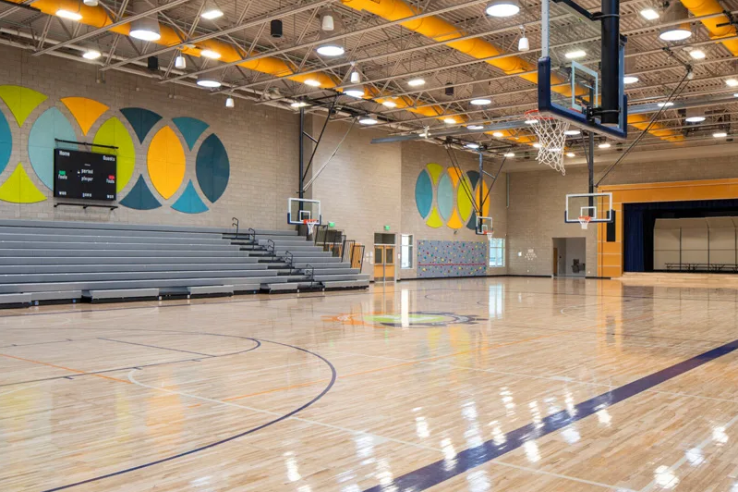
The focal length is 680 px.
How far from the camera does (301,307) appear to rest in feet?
52.2

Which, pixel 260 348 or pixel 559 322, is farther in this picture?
pixel 559 322

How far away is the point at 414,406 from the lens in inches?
230

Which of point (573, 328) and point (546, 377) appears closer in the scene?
point (546, 377)

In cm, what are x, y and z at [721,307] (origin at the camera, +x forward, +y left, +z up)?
(1634, -872, -152)

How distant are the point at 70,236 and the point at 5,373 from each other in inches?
469

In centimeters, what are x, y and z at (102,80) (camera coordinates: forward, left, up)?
(2010, 778, 483)

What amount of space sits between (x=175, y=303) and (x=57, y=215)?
4.99 m

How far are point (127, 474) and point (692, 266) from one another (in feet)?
123

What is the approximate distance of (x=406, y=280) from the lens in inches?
1214

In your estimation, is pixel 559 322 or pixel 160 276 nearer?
pixel 559 322

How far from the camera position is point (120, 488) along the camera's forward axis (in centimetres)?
387

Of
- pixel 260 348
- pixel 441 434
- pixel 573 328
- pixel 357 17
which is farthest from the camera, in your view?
pixel 357 17

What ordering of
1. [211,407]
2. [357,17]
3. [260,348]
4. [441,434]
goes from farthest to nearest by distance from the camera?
[357,17] > [260,348] > [211,407] > [441,434]

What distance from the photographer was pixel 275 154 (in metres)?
24.9

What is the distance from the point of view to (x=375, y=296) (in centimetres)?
2018

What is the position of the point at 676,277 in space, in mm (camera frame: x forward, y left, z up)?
(32020, -14863, -1544)

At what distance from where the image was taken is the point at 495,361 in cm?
819

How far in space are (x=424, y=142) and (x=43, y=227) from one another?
60.2 feet

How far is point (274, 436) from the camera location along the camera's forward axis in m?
4.91

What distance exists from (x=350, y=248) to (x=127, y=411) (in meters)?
21.7

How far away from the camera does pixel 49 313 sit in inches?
562

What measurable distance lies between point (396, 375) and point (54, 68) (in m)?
16.1
